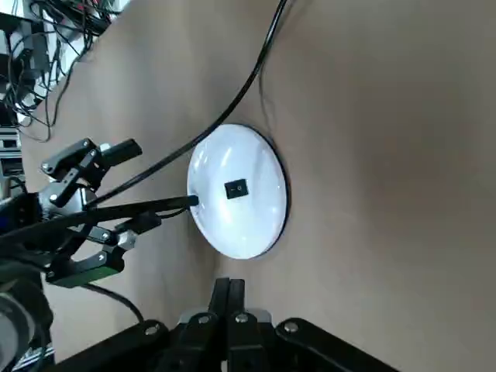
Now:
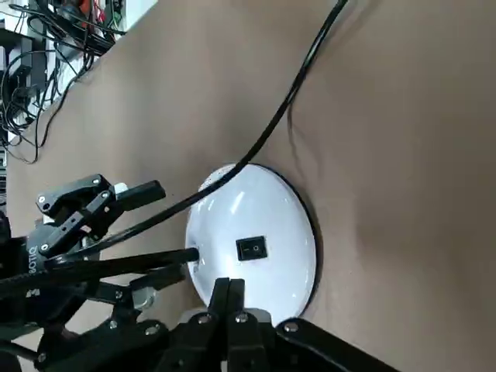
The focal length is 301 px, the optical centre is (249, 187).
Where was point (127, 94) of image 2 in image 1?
[127, 70]
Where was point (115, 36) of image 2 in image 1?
[111, 16]
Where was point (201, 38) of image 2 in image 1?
[186, 17]
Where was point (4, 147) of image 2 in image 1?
[16, 128]
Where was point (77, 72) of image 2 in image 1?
[78, 52]
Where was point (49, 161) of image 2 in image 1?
[61, 138]
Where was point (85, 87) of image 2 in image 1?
[87, 65]
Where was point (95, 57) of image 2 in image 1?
[94, 37]
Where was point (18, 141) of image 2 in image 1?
[30, 121]
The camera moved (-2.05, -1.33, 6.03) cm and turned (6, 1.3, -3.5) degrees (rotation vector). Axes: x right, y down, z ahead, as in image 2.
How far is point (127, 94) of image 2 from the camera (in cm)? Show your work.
Match in image 1: (127, 70)
Lens distortion: small
Without the rotation = (127, 70) rotated by (-6, -1.3, 3.5) degrees = (130, 97)
Shift in x = 130 - 127 = 3 px, too small to triangulate
Depth: about 40.3 cm
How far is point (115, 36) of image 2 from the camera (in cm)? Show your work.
Match in image 1: (111, 16)
Lens distortion: small
Without the rotation = (111, 16) rotated by (-6, -1.3, 3.5) degrees = (120, 46)
Shift in y = 46 - 36 = 10 px
Pixels from centre = 46 - 187 = -141 px
Depth = (focal length * move down - pixels from centre * move ahead) / shift = (301 * (-1.33) - (-141) * 6.03) / 10 = (-400.33 - (-850.23)) / 10 = 449.9 / 10 = 45.0 cm
